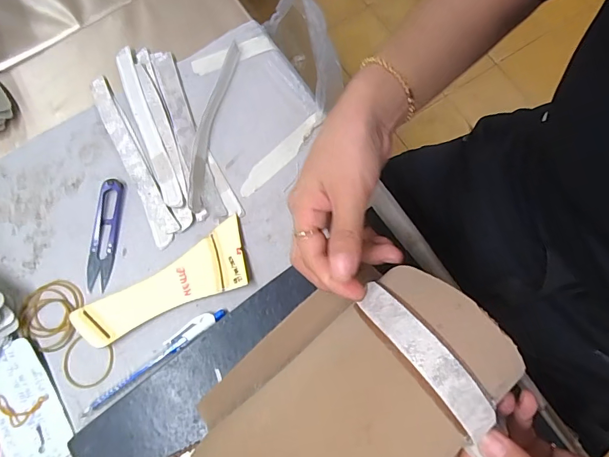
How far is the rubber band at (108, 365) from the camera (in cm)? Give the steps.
Endpoints: (79, 336), (79, 389)
Real size ~ 4.5 cm
Size in pixels = 389 - 336 = 53 px
Focal length ~ 410 px
Distance from the camera = focal length * real size / size in pixels = 410 * 4.5 / 53 = 34.8 cm
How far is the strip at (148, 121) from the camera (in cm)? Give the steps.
Endpoints: (120, 51), (178, 208)
Real size ~ 16.3 cm
Size in pixels = sqrt((178 - 120)**2 + (208 - 51)**2) = 167 px
Distance from the camera = focal length * real size / size in pixels = 410 * 16.3 / 167 = 40.0 cm
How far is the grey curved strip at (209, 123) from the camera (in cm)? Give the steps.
Endpoints: (233, 41), (190, 208)
Real size ~ 16.4 cm
Size in pixels = sqrt((233 - 190)**2 + (208 - 41)**2) = 172 px
Distance from the camera = focal length * real size / size in pixels = 410 * 16.4 / 172 = 39.1 cm
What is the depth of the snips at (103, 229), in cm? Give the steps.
Endpoints: (112, 178), (93, 292)
Real size ~ 10.5 cm
Size in pixels = sqrt((112 - 93)**2 + (292 - 178)**2) = 116 px
Distance from the camera = focal length * real size / size in pixels = 410 * 10.5 / 116 = 37.1 cm
